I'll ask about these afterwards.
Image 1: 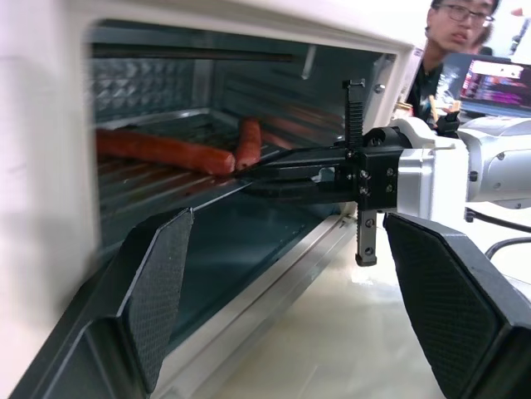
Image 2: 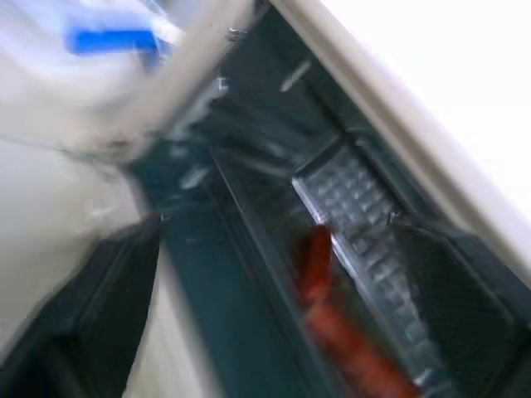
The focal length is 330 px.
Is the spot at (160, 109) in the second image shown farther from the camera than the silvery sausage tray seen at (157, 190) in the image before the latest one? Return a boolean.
false

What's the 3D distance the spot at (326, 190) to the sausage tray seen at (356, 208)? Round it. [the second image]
about 4 cm

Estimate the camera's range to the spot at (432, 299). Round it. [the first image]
about 7 cm

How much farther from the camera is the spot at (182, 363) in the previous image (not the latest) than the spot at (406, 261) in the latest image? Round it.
8 cm

